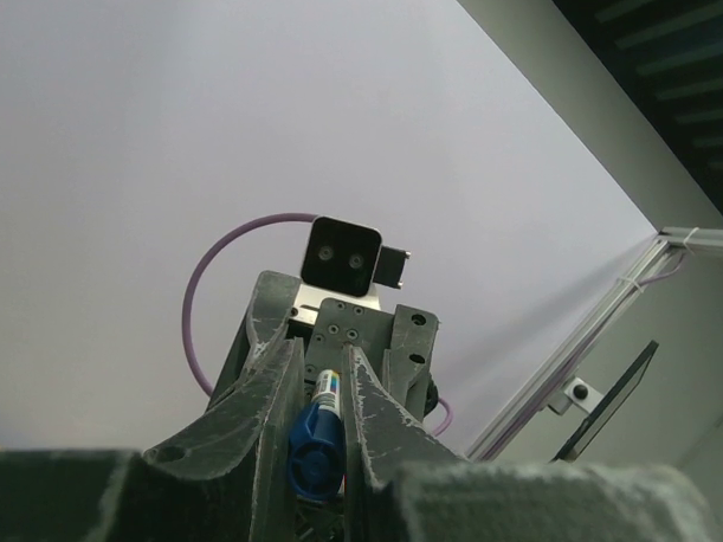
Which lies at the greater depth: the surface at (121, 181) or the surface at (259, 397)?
surface at (121, 181)

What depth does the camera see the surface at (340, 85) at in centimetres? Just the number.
74.0

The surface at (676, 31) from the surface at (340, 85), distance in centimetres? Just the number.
214.8

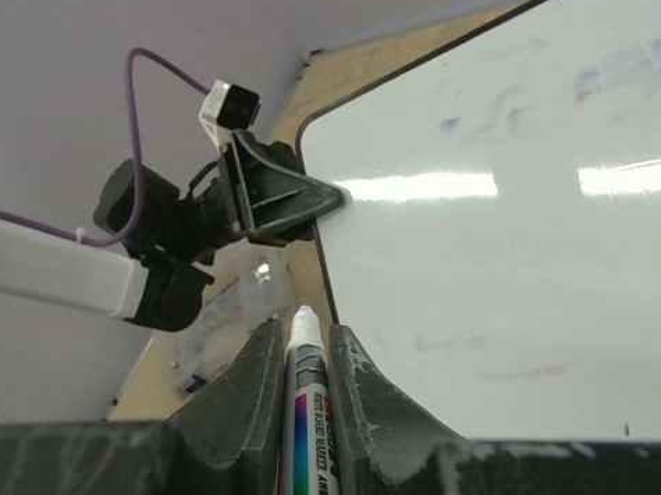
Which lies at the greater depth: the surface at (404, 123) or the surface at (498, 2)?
surface at (498, 2)

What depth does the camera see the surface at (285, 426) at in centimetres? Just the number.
10.5

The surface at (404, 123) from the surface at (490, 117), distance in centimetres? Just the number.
6.8

